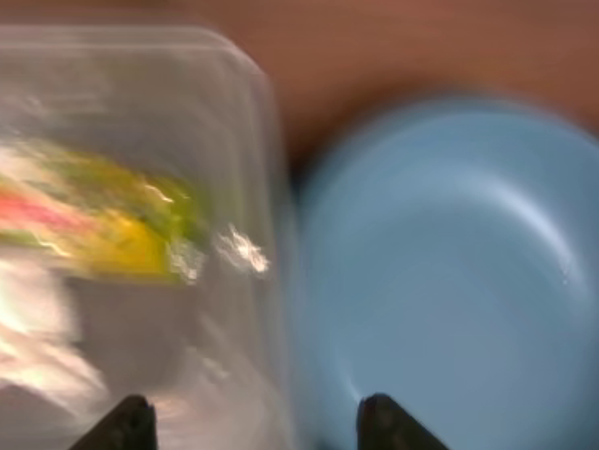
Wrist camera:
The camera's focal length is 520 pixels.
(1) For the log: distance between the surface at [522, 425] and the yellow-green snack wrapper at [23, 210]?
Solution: Roughly 0.246 meters in a straight line.
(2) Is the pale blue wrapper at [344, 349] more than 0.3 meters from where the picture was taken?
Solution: This image doesn't seem to have a pale blue wrapper in it.
